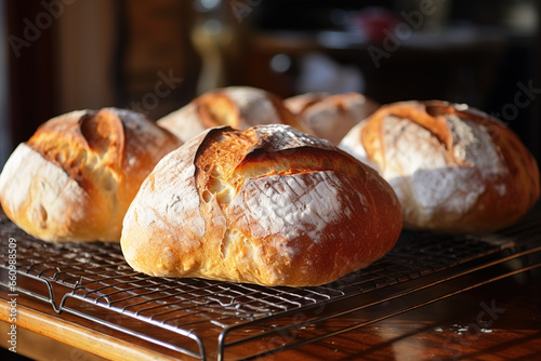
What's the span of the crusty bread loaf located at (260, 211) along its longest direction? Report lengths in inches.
7.9 inches
